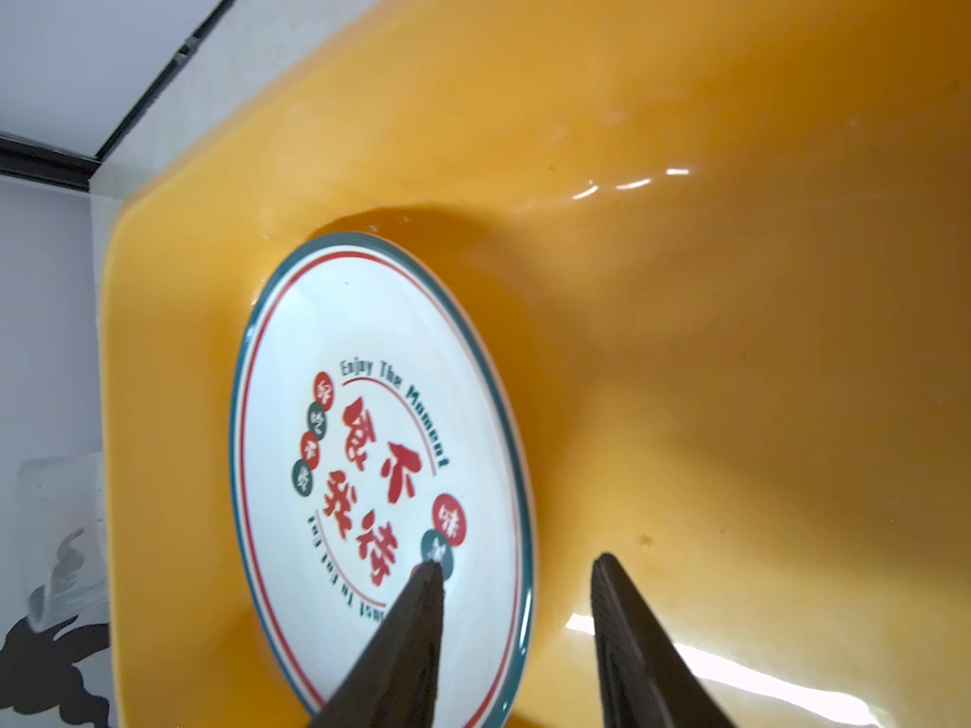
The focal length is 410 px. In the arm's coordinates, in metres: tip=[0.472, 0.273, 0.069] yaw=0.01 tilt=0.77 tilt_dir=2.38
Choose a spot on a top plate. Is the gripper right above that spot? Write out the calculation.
Top plate: pixel (380, 478)
Spot straight below the gripper: (595, 516)
Offset right in the picture ≈ -0.093 m
Offset up in the picture ≈ 0.002 m
Picture right, in the arm's axes = (cos(yaw), sin(yaw)) = (cos(0.01), sin(0.01)) = (1.000, 0.010)
Picture up, in the arm's axes = (-sin(yaw), cos(yaw)) = (-0.010, 1.000)
Move = offset right × picture right + offset up × picture up = -0.093 × (1.000, 0.010) + 0.002 × (-0.010, 1.000) = (-0.093, 0.001) m
New position = tip + move = (0.472, 0.273) + (-0.093, 0.001) = (0.379, 0.274) m
Distance to move = √((-0.093)² + 0.001²) = 0.093 m
Lined up (within 0.02 m)? 0.093 ≥ 0.02, so no
